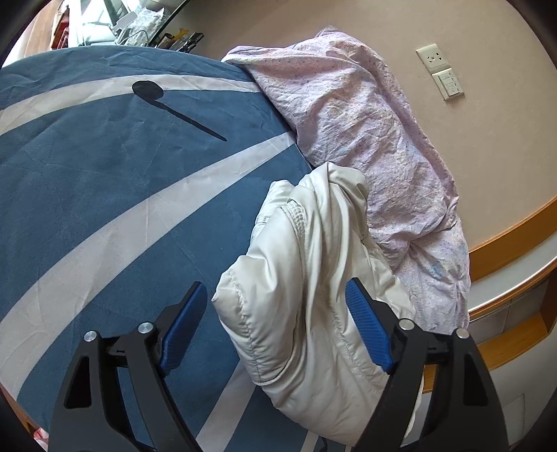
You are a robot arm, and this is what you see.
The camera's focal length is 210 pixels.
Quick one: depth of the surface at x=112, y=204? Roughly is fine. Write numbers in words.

one hundred four millimetres

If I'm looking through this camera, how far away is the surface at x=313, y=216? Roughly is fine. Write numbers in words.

one hundred thirty-four millimetres

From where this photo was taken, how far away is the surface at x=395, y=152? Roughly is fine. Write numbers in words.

four hundred twelve millimetres

